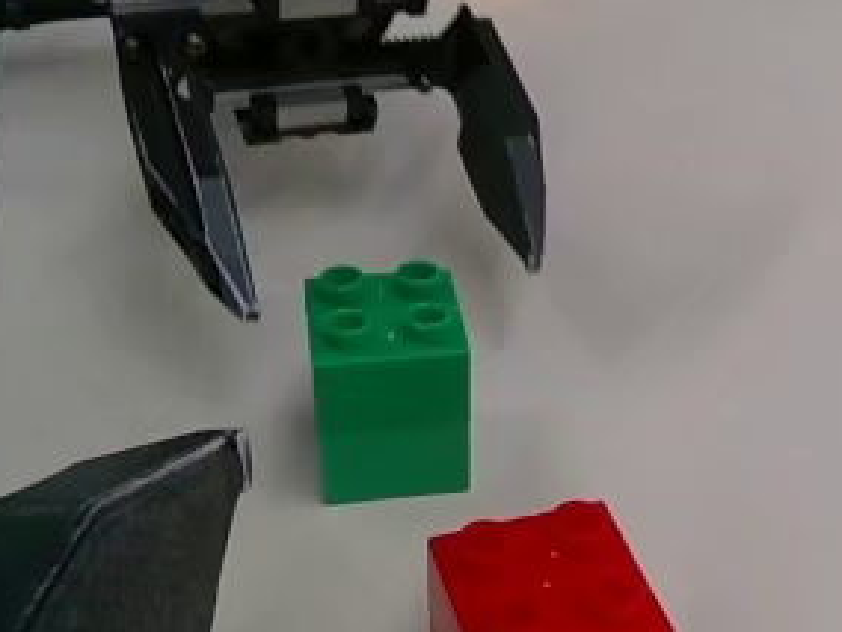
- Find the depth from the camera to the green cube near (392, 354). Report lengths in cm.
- The camera is 22.8 centimeters from the green cube near (392, 354).
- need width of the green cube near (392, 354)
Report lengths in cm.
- Probably around 3.0 centimeters.
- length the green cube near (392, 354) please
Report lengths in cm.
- About 4.7 centimeters, I think.
